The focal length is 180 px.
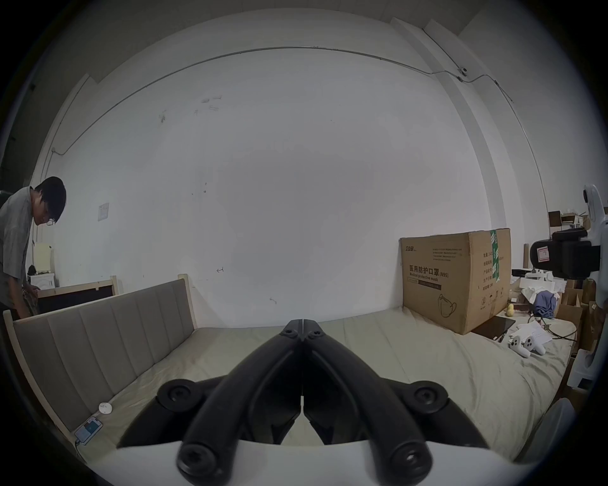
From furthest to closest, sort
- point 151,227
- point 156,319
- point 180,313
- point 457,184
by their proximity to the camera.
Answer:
point 457,184 > point 151,227 > point 180,313 > point 156,319

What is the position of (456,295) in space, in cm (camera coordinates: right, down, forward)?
(75.0, 25.5, 65.9)

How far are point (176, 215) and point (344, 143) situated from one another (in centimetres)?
133.4

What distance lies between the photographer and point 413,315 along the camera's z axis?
953 millimetres

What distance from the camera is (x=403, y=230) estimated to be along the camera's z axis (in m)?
1.19

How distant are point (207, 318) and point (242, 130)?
140.0cm

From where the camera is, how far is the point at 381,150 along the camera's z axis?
46.88 inches

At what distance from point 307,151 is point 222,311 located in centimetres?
125.4

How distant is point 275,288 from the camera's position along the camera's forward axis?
44.05 inches

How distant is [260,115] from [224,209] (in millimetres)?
803

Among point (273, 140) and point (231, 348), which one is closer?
point (231, 348)

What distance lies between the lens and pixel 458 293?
642mm

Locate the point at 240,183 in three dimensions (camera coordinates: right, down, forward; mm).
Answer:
(-430, -408, 1123)

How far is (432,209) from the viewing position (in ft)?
3.96

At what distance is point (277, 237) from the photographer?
1.13 meters

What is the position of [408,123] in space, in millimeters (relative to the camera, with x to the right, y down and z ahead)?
(939, -1087, 1214)

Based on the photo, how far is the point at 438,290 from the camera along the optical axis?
0.80m

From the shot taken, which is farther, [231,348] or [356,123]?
[356,123]

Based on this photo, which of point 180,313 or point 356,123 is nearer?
point 180,313

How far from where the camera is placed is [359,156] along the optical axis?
117.9 cm

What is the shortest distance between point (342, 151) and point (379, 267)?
869 millimetres

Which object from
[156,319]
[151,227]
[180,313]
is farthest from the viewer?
[151,227]

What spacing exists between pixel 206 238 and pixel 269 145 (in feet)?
2.57
